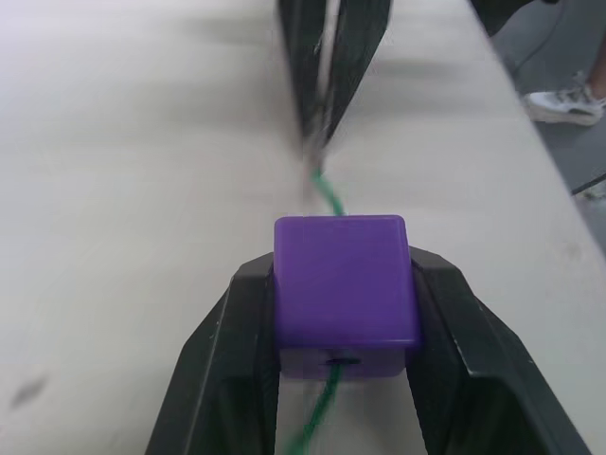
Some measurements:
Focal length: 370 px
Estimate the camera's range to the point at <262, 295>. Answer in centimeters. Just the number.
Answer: 7.0
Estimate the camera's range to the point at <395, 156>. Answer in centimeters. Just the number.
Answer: 12.8
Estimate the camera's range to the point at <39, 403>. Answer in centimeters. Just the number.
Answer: 8.7
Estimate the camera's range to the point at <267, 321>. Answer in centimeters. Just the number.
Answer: 6.8
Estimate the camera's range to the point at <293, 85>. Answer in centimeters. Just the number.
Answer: 10.8
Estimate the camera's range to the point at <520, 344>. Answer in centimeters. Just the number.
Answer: 6.1
